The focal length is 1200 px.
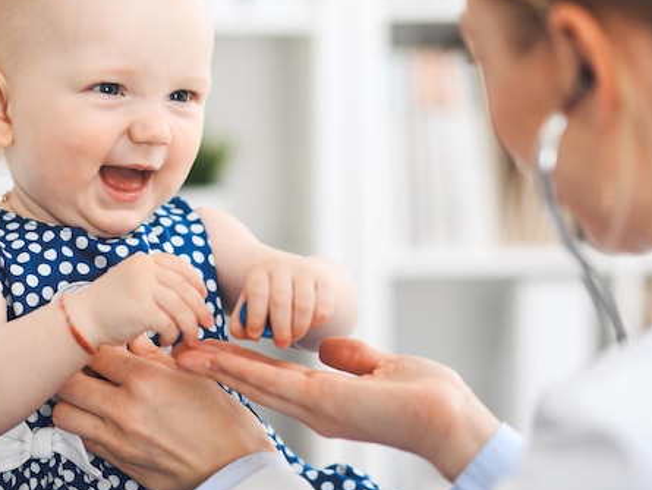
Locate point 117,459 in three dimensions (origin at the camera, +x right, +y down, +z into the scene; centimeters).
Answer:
(-18, 18, 102)

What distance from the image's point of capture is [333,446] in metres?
2.67

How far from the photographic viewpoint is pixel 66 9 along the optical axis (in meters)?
1.06

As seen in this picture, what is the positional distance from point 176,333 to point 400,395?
189 millimetres

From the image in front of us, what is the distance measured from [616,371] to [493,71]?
0.27 m

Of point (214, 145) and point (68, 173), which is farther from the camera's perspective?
point (214, 145)

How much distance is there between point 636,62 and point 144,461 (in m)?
0.53

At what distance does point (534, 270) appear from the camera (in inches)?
112

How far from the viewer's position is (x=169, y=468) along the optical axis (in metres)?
1.01

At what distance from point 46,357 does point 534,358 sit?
6.52 ft

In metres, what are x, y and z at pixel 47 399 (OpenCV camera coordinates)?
(-0.23, 0.13, 1.01)

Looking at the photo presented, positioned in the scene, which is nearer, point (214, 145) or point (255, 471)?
point (255, 471)

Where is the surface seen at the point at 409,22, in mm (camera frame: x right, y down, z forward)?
(195, -518, 2806)

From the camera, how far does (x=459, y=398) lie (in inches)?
37.7

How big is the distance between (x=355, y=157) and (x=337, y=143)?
0.05m

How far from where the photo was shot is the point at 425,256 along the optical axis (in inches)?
109

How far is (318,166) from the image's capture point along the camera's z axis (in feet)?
8.83

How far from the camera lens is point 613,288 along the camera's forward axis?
2875 mm

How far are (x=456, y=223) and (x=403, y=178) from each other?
6.7 inches

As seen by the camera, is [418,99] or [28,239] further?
[418,99]

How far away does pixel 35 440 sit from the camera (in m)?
1.04
